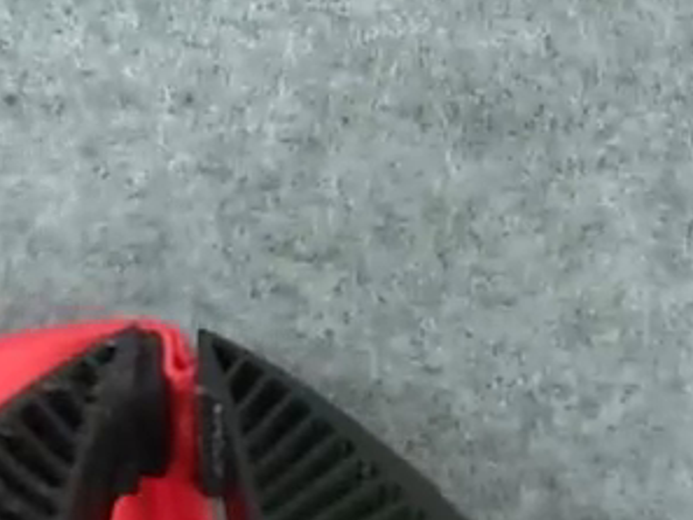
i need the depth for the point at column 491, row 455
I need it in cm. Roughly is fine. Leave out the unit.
16

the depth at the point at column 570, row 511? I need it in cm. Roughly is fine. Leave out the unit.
16

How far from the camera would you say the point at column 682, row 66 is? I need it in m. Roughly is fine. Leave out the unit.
0.17

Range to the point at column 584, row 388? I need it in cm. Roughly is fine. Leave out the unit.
16

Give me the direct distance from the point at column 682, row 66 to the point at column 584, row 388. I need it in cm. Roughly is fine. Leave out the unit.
5

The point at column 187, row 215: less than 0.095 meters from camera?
Nope

